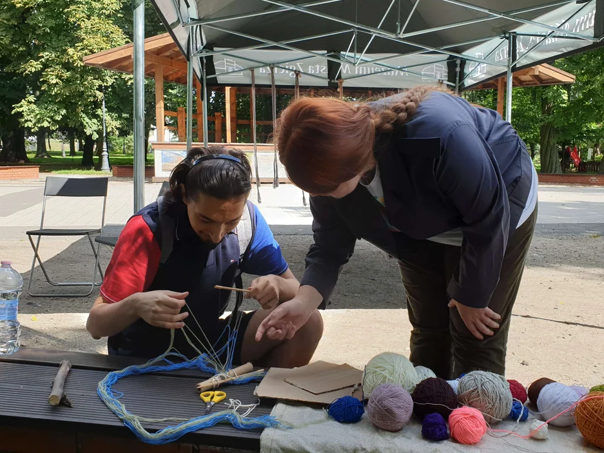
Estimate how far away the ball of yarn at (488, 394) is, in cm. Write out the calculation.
Edge pixels: (457, 397), (512, 397)
Real size ≈ 12.8 cm
Size in the image = 512 - 457 = 55 px
Focal length ≈ 580 px
Distance from the camera = focal length × real size / size in the image = 580 × 12.8 / 55 = 135.0 cm
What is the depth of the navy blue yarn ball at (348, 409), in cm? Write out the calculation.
Edge pixels: (327, 410), (364, 410)
Real size ≈ 8.6 cm
Size in the image = 364 - 327 = 37 px
Distance from the camera = focal length × real size / size in the image = 580 × 8.6 / 37 = 134.8 cm
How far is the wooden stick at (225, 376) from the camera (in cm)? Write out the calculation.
Edge pixels: (197, 390), (252, 364)
Real size ≈ 16.9 cm
Size in the image = √((252 - 197)² + (390 - 364)²) = 61 px
Distance from the camera = focal length × real size / size in the image = 580 × 16.9 / 61 = 160.7 cm
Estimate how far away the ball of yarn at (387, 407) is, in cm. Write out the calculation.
Edge pixels: (390, 383), (390, 431)
Real size ≈ 10.9 cm
Size in the image = 431 - 383 = 48 px
Distance from the camera = focal length × real size / size in the image = 580 × 10.9 / 48 = 131.7 cm
